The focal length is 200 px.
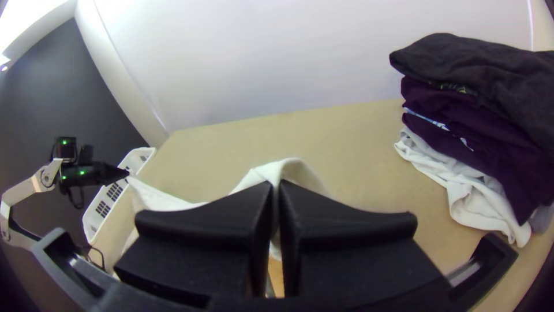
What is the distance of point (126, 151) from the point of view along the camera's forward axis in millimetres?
1278

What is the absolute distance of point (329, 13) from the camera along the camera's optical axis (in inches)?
17.56

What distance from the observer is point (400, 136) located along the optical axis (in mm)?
280

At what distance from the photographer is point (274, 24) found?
1.704 feet

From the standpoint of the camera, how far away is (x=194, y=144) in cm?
65.4

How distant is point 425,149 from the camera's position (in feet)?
0.784

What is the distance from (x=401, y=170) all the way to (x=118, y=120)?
1788 millimetres

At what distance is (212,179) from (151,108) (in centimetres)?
90.7

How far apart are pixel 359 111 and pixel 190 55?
64.4cm

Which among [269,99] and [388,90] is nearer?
[388,90]

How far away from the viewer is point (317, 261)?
0.129ft

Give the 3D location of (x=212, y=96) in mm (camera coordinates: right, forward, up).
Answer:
(-274, 799, 153)

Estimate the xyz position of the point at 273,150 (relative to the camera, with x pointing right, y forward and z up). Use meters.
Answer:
(-0.010, 0.455, -0.041)

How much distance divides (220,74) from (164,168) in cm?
40.3

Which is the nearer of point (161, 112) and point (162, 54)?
point (162, 54)

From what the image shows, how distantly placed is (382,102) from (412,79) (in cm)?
21.3

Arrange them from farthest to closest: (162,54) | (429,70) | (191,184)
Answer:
(162,54)
(191,184)
(429,70)

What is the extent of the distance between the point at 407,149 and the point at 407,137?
0.020 m

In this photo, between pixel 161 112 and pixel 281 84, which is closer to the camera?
pixel 281 84

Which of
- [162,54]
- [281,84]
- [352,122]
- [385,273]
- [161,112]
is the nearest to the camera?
[385,273]

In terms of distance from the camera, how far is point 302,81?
614 mm

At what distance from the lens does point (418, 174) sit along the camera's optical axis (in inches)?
9.89

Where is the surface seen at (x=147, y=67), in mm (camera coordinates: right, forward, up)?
(-672, 826, 333)
